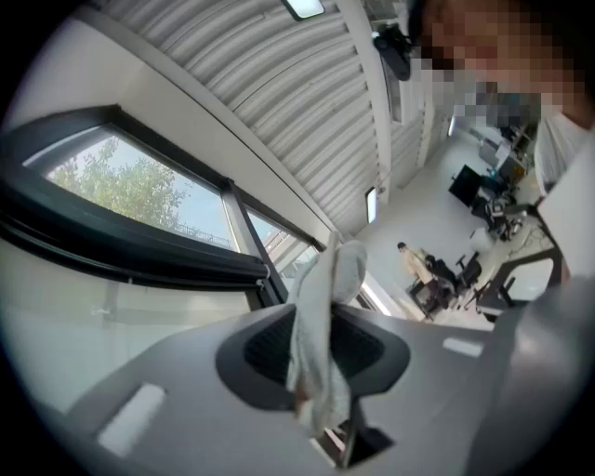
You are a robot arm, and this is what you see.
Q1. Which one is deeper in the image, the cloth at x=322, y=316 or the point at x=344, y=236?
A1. The point at x=344, y=236, by depth.

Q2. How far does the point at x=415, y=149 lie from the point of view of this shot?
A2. I'd say 227.7 cm.

